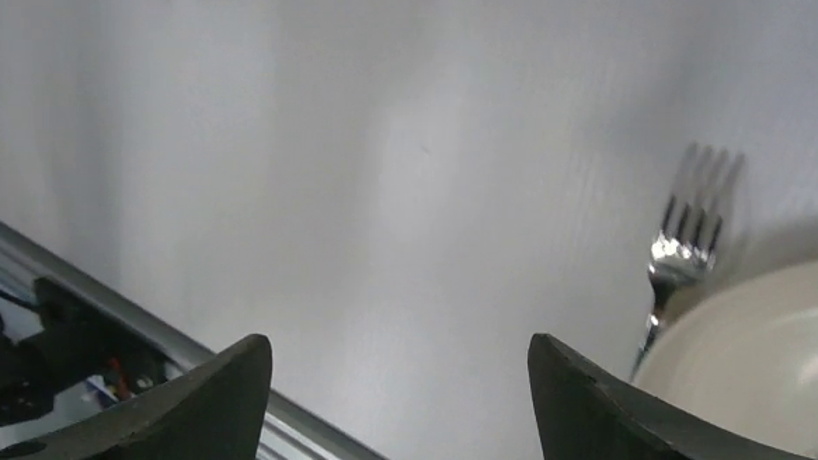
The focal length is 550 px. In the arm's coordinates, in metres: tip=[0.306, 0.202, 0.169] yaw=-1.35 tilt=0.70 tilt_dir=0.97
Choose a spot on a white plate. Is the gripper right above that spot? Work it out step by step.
White plate: pixel (763, 362)
Where the gripper would land: (557, 211)
Error right in the picture ≈ 0.102 m
Error up in the picture ≈ -0.057 m
Picture right, in the arm's axes = (cos(yaw), sin(yaw)) = (cos(-1.35), sin(-1.35)) = (0.219, -0.976)
Picture up, in the arm's axes = (-sin(yaw), cos(yaw)) = (0.976, 0.219)
Move = error right · picture right + error up · picture up = 0.102 · (0.219, -0.976) + (-0.057) · (0.976, 0.219) = (-0.033, -0.112) m
New position = tip + move = (0.306, 0.202) + (-0.033, -0.112) = (0.273, 0.090) m
Distance to move = √((-0.033)² + (-0.112)²) = 0.117 m
Lined up (within 0.02 m)? 0.117 ≥ 0.02, so no
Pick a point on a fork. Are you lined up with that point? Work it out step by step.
Fork: pixel (685, 246)
Where the gripper would land: (557, 211)
Error right in the picture ≈ 0.060 m
Error up in the picture ≈ -0.006 m
Picture right, in the arm's axes = (cos(yaw), sin(yaw)) = (cos(-1.35), sin(-1.35)) = (0.219, -0.976)
Picture up, in the arm's axes = (-sin(yaw), cos(yaw)) = (0.976, 0.219)
Move = error right · picture right + error up · picture up = 0.060 · (0.219, -0.976) + (-0.006) · (0.976, 0.219) = (0.007, -0.060) m
New position = tip + move = (0.306, 0.202) + (0.007, -0.060) = (0.313, 0.142) m
Distance to move = √(0.007² + (-0.060)²) = 0.060 m
Lined up (within 0.02 m)? 0.060 ≥ 0.02, so no
